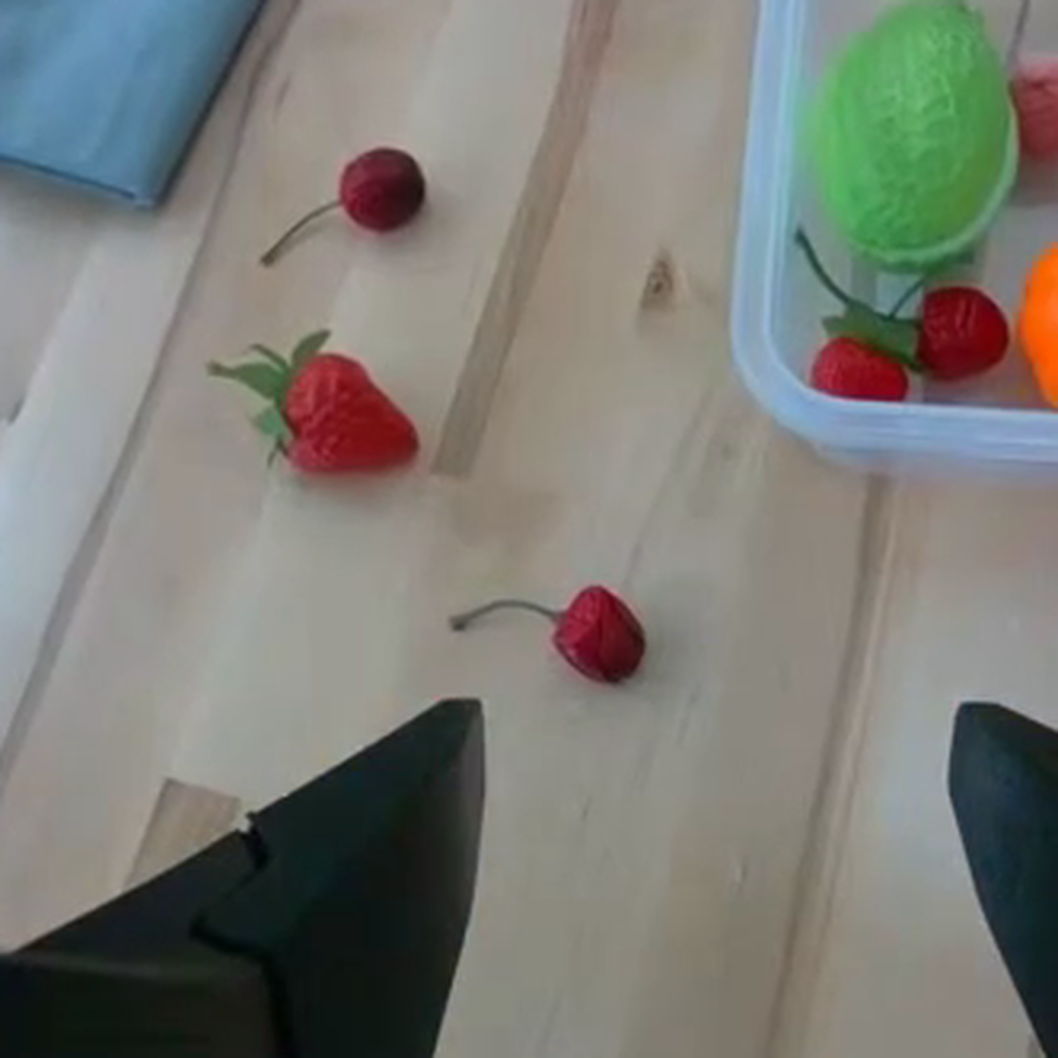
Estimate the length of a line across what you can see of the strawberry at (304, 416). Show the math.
Physical span ≈ 3.0 cm
Edge pixels: (272, 440), (364, 373)
Span in pixels = √((364 − 272)² + (440 − 373)²) = 114 px
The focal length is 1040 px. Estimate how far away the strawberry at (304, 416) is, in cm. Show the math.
Distance = focal length × physical span ÷ span in pixels = 1040 × 3.0 ÷ 114 = 27.4 cm
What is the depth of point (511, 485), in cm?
28.1
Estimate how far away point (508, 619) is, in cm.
27.1
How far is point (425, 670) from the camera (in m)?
0.270
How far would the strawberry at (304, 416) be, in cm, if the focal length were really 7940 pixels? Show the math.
Distance = focal length × physical span ÷ span in pixels = 7940 × 3.0 ÷ 114 = 208.9 cm
